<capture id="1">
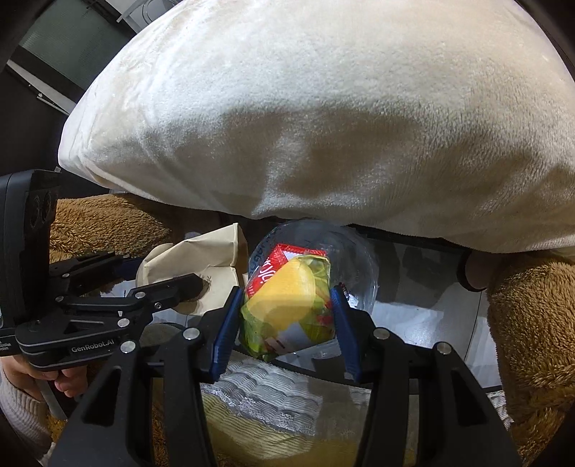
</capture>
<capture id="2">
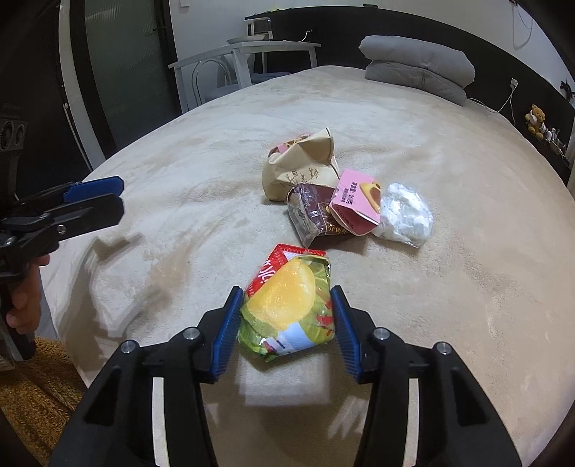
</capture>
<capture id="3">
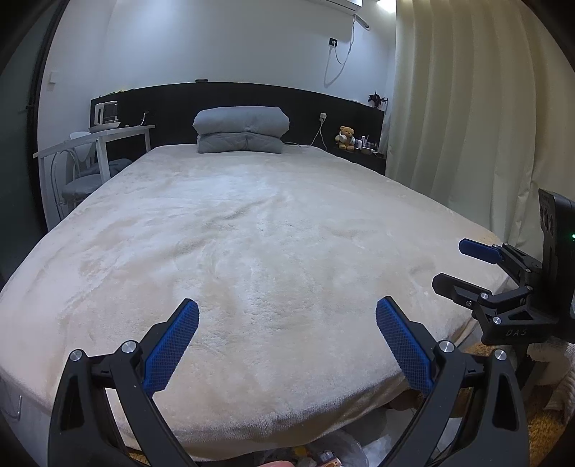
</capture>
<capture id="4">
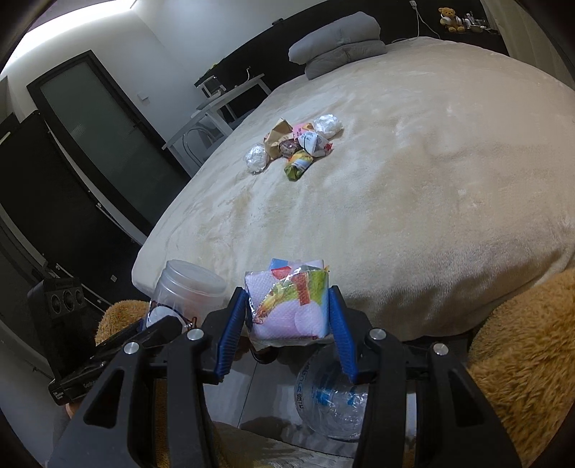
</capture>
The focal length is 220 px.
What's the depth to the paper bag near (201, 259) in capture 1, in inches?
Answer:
6.1
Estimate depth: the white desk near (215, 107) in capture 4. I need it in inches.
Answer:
45.5
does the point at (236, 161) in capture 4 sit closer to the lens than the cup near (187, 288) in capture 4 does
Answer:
Nope
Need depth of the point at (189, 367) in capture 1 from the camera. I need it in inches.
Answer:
2.3
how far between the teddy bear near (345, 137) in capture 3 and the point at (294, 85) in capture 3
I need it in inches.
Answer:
28.5
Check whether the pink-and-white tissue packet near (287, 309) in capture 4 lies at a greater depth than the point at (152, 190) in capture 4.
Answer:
Nope
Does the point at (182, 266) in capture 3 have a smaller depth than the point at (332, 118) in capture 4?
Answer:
Yep
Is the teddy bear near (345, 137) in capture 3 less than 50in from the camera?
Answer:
Nope
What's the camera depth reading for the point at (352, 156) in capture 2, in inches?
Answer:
10.4
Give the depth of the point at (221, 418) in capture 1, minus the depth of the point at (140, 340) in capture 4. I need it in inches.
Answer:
3.0
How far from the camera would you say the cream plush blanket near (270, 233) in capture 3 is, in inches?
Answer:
16.8
